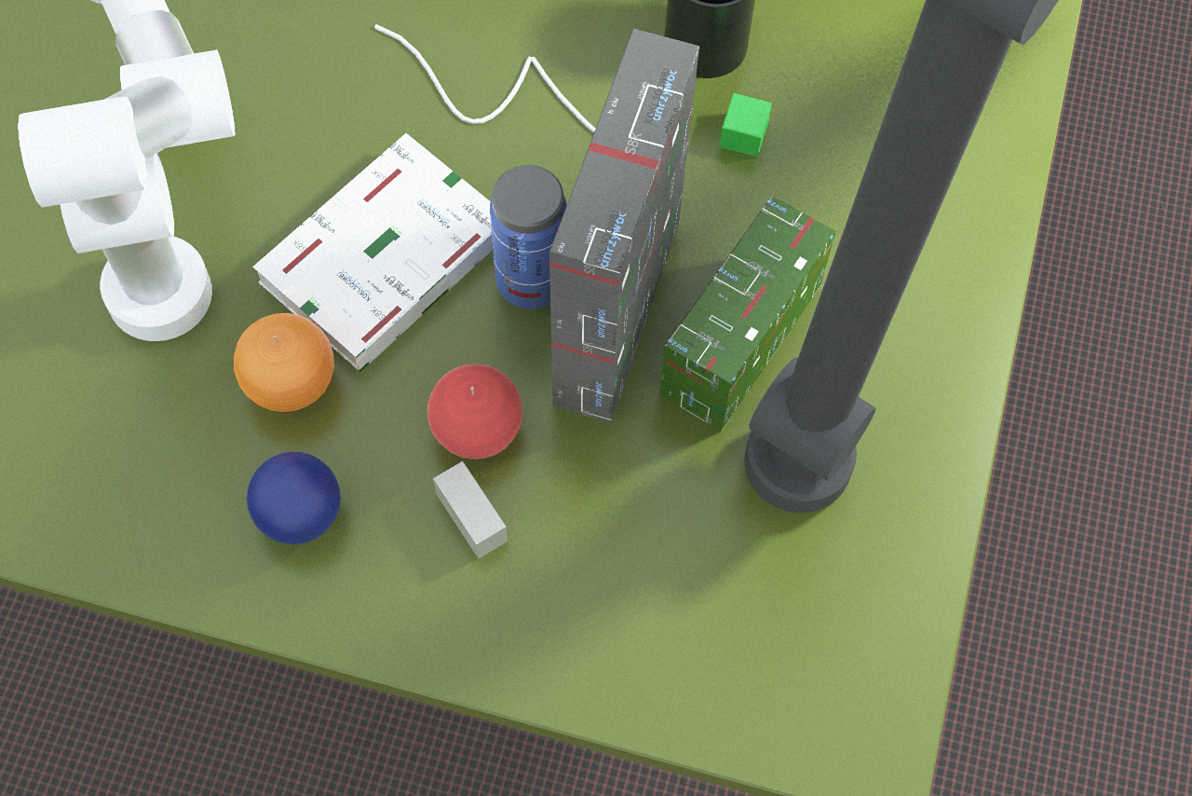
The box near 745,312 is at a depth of 1.38 m.
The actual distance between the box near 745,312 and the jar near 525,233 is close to 0.19 m.
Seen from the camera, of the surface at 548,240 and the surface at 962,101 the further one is the surface at 548,240.
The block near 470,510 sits 1.37 m from the camera.
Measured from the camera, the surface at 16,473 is 1.41 m away.
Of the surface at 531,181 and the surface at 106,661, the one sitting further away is the surface at 106,661.
